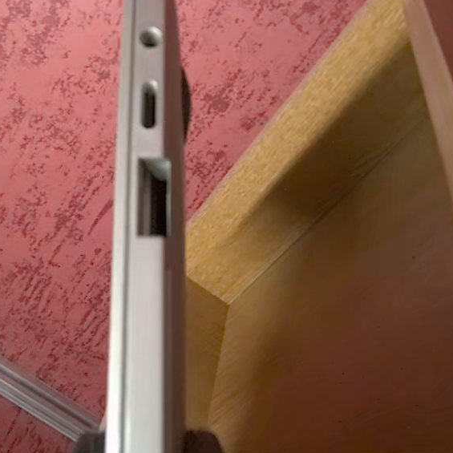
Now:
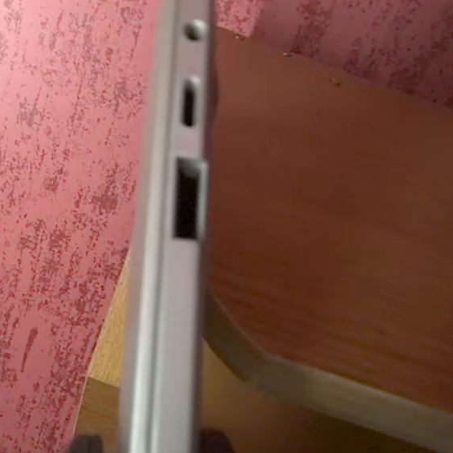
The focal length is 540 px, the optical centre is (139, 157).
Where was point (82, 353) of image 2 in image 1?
hidden
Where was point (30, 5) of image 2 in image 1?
out of view
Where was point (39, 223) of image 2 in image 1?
hidden
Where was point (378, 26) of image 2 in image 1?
out of view
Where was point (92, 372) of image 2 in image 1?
hidden
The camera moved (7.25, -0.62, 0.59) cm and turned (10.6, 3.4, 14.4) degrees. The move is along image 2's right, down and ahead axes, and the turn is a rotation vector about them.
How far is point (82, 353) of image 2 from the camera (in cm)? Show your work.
In image 1: hidden, so can't triangulate
Depth by eye ≈ 59.1 cm
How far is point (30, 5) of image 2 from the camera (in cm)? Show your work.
In image 1: out of view, so can't triangulate
Depth by eye ≈ 44.0 cm
